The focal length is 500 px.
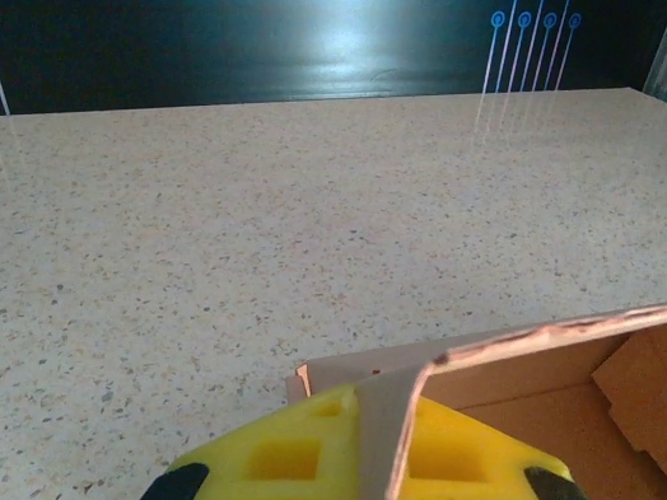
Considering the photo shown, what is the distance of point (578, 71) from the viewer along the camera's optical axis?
619 millimetres

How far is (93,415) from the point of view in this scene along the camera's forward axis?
0.206 meters

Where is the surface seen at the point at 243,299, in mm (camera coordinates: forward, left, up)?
(267, 47, -26)

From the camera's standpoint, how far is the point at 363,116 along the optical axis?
500 millimetres

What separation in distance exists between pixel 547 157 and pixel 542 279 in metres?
0.197

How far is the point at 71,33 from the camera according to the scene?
438mm

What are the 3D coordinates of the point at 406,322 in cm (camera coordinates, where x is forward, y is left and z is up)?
(25.8, -3.8, -3.7)

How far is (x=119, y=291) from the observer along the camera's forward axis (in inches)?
10.54

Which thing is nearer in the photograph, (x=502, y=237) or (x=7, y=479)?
(x=7, y=479)

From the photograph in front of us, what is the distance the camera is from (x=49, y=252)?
29.3 cm

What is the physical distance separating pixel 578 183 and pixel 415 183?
0.142 meters

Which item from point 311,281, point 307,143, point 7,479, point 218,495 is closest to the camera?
point 218,495

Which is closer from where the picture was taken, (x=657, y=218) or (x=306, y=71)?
(x=657, y=218)

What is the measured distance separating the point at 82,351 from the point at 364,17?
0.421 m

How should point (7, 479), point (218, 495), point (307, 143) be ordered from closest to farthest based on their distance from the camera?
point (218, 495) → point (7, 479) → point (307, 143)

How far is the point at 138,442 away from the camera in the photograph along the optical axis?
0.646ft

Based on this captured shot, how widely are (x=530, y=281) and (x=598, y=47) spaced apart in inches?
18.77

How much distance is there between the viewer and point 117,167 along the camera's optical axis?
1.256 feet

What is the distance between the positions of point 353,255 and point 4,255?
0.655ft

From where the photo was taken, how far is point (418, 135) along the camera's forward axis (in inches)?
18.38

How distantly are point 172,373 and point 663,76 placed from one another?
72.2 centimetres

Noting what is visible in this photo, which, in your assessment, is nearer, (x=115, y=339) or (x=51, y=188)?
(x=115, y=339)

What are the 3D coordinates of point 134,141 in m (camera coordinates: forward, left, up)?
(0.421, 0.167, 0.091)
